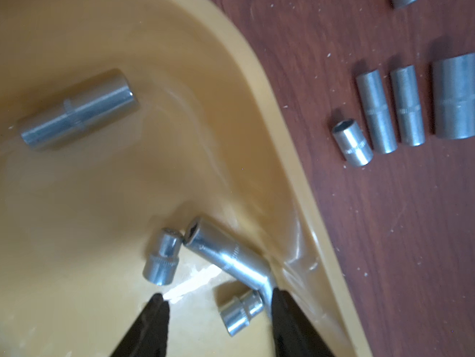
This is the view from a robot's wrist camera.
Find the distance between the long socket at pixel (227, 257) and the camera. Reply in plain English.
Close to 5.2 inches.
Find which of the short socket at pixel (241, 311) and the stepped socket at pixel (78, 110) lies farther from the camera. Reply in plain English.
The short socket is farther.
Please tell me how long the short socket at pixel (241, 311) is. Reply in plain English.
1.0 inches.
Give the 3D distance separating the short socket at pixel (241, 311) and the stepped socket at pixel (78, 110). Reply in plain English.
Best guess: 5.1 inches.
